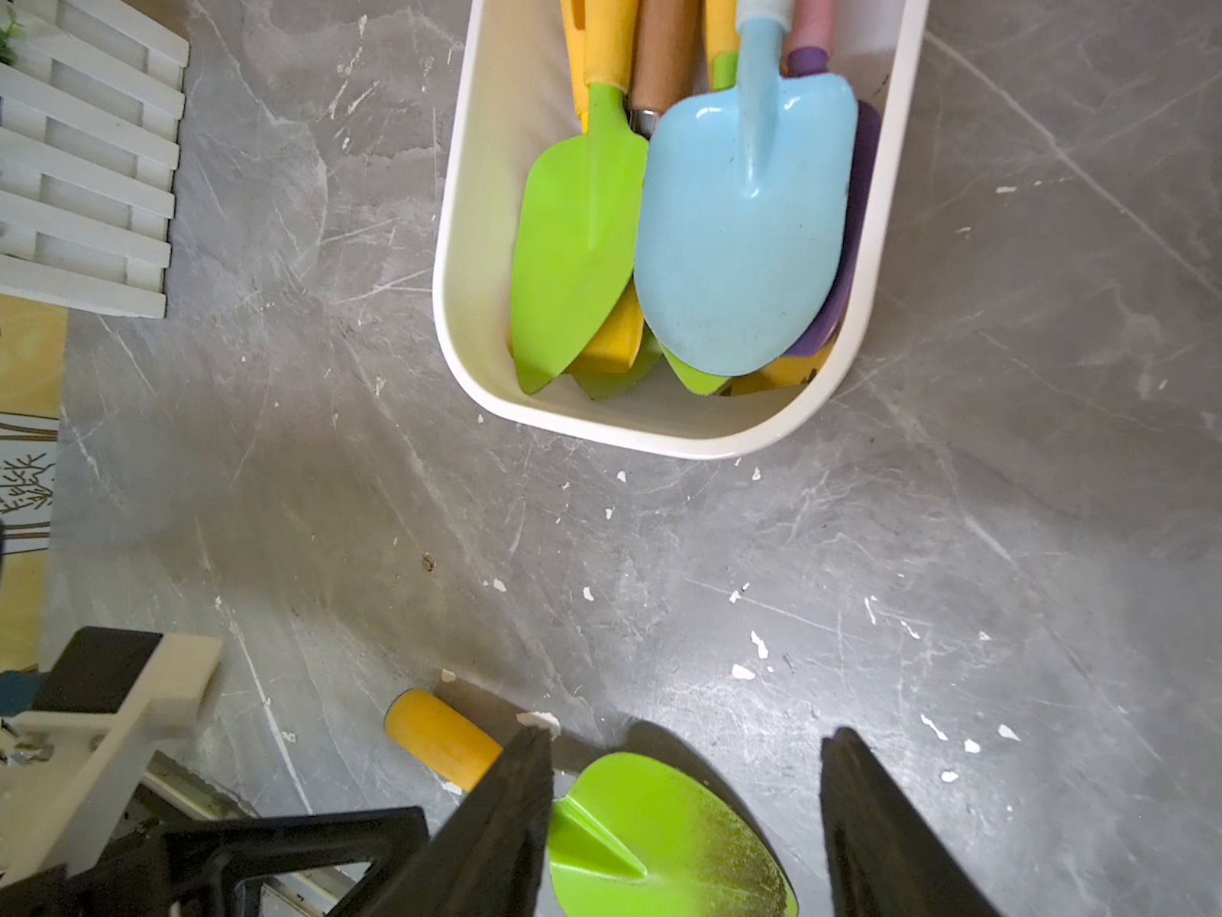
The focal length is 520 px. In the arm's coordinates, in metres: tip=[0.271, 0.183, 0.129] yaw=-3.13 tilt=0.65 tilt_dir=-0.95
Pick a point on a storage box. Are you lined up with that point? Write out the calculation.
Storage box: at (641, 433)
Where the gripper would land, going straight down: (801, 612)
Offset right in the image ~ -0.037 m
Offset up in the image ~ 0.062 m
Image right, in the arm's axes = (cos(yaw), sin(yaw)) = (cos(-3.13), sin(-3.13)) = (-1.000, -0.012)
Image up, in the arm's axes = (-sin(yaw), cos(yaw)) = (0.012, -1.000)
Move = offset right * image right + offset up * image up = -0.037 * (-1.000, -0.012) + 0.062 * (0.012, -1.000) = (0.038, -0.062) m
New position = tip + move = (0.271, 0.183) + (0.038, -0.062) = (0.309, 0.121) m
Length of the move = sqrt(0.038**2 + (-0.062)**2) = 0.073 m
Lined up (within 0.02 m)? 0.073 >= 0.02, so no
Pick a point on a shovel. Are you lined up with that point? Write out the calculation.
Shovel: at (657, 841)
Where the gripper would land, going straight down: (801, 612)
Offset right in the image ~ -0.056 m
Offset up in the image ~ -0.088 m
Image right, in the arm's axes = (cos(yaw), sin(yaw)) = (cos(-3.13), sin(-3.13)) = (-1.000, -0.012)
Image up, in the arm's axes = (-sin(yaw), cos(yaw)) = (0.012, -1.000)
Move = offset right * image right + offset up * image up = -0.056 * (-1.000, -0.012) + (-0.088) * (0.012, -1.000) = (0.055, 0.089) m
New position = tip + move = (0.271, 0.183) + (0.055, 0.089) = (0.326, 0.272) m
Length of the move = sqrt(0.055**2 + 0.089**2) = 0.105 m
Lined up (within 0.02 m)? 0.105 >= 0.02, so no
